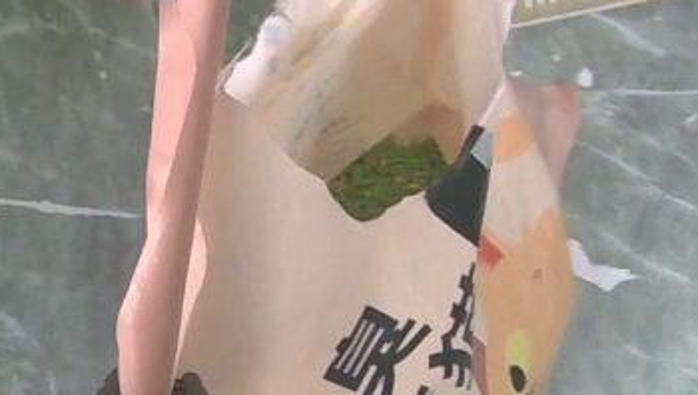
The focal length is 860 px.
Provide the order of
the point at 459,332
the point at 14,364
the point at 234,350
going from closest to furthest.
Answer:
the point at 234,350
the point at 459,332
the point at 14,364

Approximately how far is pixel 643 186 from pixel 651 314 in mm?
55

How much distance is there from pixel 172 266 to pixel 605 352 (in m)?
0.316

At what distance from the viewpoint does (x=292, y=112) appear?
0.491 ft

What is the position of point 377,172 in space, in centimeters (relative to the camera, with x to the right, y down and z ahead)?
(0.5, -0.5, 17.4)

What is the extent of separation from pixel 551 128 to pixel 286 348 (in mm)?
267

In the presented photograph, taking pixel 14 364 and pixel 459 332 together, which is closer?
pixel 459 332

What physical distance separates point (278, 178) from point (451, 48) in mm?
49

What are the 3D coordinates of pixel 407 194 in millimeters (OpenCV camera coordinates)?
(11, 0, 183)

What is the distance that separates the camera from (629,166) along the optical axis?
402mm

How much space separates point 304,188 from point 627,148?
0.908 ft

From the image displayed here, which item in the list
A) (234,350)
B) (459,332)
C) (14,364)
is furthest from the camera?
(14,364)

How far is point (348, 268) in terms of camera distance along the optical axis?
171 millimetres

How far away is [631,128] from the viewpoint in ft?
1.324

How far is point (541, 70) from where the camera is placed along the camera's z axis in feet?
1.346

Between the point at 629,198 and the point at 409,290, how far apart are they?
23.8cm

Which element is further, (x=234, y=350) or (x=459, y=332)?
(x=459, y=332)

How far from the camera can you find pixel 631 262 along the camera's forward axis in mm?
397

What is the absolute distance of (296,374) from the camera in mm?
167

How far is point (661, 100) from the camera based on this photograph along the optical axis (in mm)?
404

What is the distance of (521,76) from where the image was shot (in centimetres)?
41.0

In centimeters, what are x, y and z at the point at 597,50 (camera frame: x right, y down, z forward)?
(10.6, -6.3, 40.9)

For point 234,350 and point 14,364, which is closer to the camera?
point 234,350
